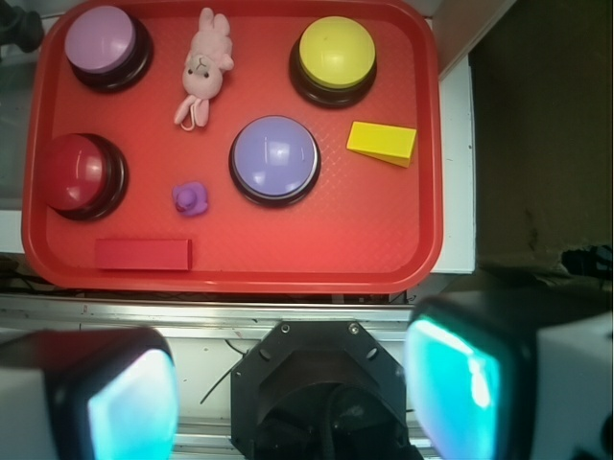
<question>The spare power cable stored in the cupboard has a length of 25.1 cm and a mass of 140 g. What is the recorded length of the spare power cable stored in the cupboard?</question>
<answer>25.1 cm</answer>
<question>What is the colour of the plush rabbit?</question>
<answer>The plush rabbit is pink.</answer>
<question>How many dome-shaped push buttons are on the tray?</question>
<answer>There are four dome-shaped push buttons on the tray.</answer>
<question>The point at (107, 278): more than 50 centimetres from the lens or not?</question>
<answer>No.</answer>
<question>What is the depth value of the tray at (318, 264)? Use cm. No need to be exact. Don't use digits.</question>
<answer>Thirty centimetres.</answer>
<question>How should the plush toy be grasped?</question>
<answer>Gently, around its body.</answer>
